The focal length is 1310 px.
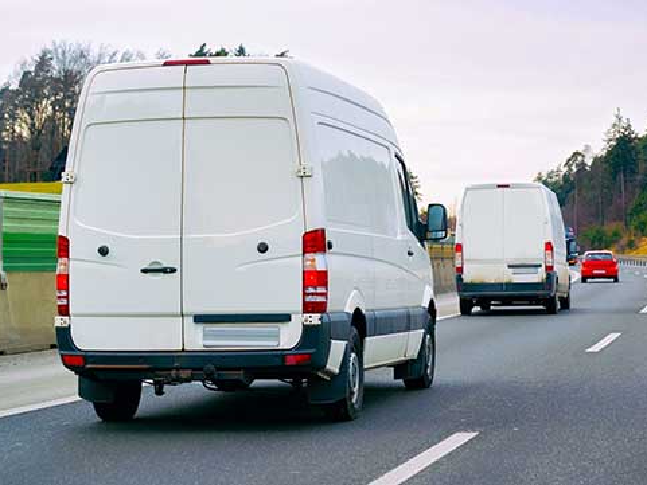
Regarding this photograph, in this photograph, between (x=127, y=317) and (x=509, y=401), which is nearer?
(x=127, y=317)

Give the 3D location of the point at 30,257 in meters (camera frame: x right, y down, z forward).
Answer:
(-3.61, 0.18, 16.11)

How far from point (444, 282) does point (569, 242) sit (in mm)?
7026

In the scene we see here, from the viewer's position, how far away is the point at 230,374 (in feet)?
27.8

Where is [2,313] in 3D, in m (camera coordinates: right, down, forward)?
(-3.64, 0.81, 14.79)

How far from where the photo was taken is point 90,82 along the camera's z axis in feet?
29.1

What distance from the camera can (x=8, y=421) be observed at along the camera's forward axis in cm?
927

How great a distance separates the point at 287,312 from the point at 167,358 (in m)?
0.84

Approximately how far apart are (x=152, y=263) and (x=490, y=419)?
2.66 m

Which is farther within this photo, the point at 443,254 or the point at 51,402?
the point at 443,254

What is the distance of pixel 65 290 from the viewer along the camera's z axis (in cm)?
870

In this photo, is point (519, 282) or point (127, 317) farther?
point (519, 282)

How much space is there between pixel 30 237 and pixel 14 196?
0.56m

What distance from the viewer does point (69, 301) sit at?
8663 millimetres

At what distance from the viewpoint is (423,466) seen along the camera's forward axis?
7136 millimetres

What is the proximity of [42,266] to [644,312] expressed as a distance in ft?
45.3

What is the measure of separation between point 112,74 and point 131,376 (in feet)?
6.68

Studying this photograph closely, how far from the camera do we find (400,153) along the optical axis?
11418 millimetres

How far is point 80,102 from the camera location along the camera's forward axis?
8.92 m

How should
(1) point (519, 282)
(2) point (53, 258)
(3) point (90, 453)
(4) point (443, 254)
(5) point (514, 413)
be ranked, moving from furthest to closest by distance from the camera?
(4) point (443, 254), (1) point (519, 282), (2) point (53, 258), (5) point (514, 413), (3) point (90, 453)

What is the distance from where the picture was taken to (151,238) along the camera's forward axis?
858cm

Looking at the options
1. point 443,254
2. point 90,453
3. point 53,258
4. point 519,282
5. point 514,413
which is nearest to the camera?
point 90,453

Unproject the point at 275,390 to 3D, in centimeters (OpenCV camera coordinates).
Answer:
(-43, 133, 1174)
